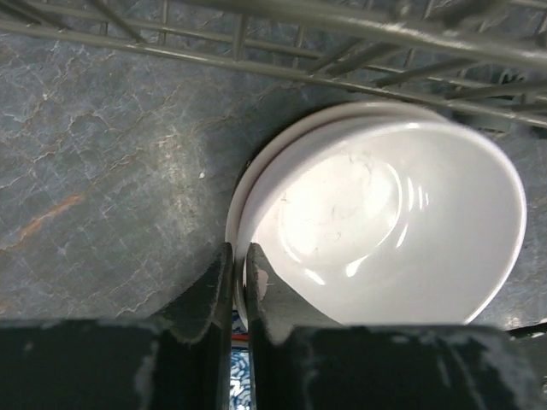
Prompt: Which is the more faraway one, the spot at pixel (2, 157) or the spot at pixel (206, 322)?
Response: the spot at pixel (2, 157)

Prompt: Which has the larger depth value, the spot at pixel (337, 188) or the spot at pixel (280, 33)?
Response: the spot at pixel (280, 33)

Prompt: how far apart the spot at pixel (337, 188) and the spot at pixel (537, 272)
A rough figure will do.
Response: 19 centimeters

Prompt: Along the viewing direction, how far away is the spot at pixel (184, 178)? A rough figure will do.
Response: 23 centimeters

